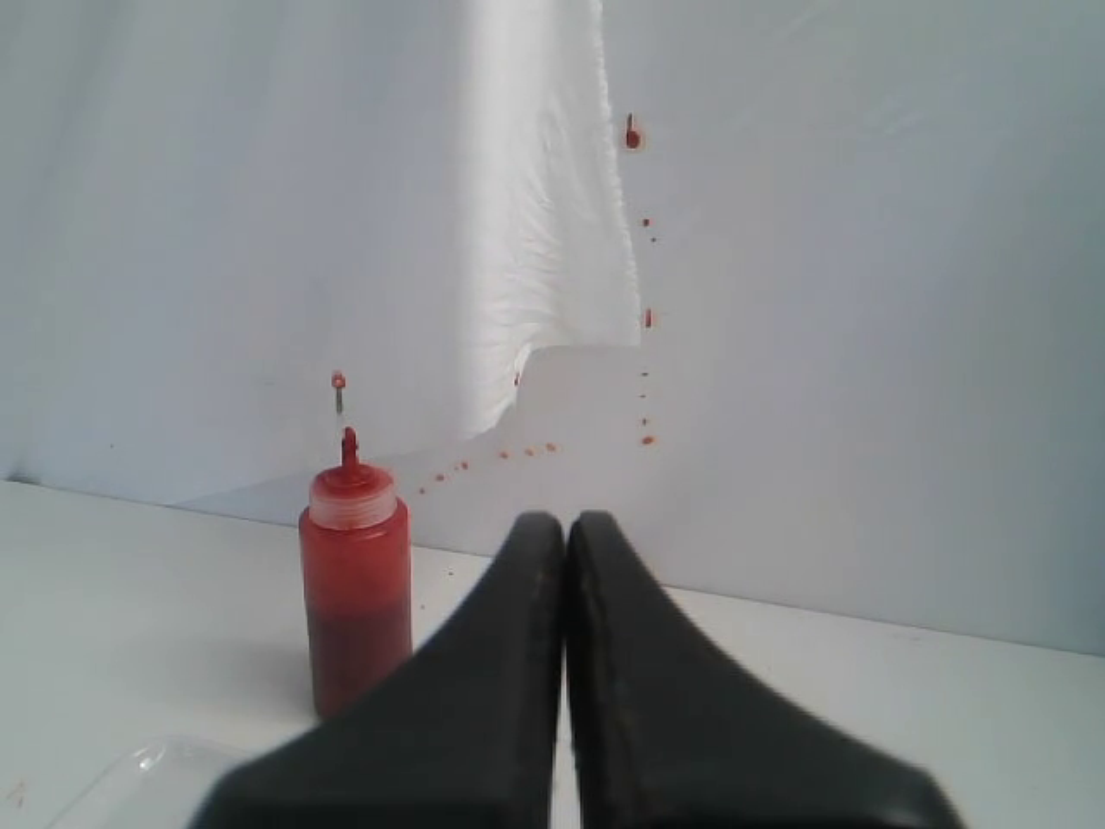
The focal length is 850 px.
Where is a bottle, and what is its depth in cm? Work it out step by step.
Position in the image: (354, 596)
Edges: (303, 574), (410, 573)
Span in pixels = sqrt((410 - 303)^2 + (574 - 573)^2) = 107 px
True span ≈ 6.9 cm
Distance = focal length * true span / span in pixels = 850 * 6.9 / 107 = 54.8 cm
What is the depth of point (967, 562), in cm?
67.0
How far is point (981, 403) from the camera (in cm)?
62.0
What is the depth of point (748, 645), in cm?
67.5
